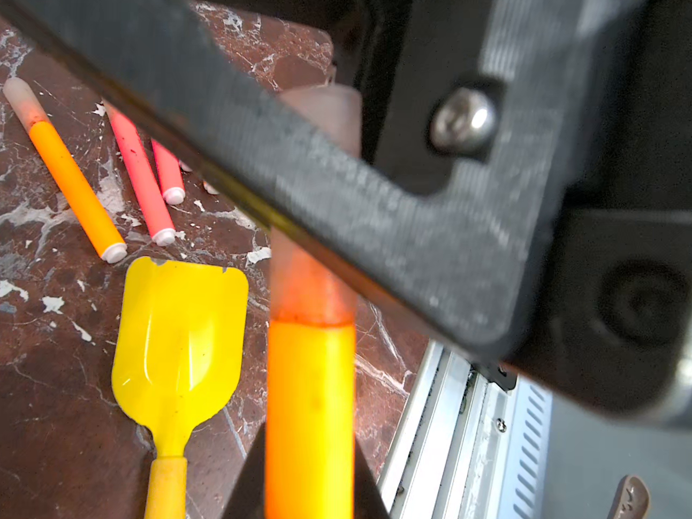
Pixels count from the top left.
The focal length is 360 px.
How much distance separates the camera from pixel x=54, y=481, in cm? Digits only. 16.4
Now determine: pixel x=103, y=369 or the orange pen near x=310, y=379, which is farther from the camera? pixel x=103, y=369
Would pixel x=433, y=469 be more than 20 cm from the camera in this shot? yes
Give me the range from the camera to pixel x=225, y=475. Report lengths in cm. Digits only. 20.5
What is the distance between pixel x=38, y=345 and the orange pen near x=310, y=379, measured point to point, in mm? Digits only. 197
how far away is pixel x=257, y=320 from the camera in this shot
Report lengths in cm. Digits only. 25.2
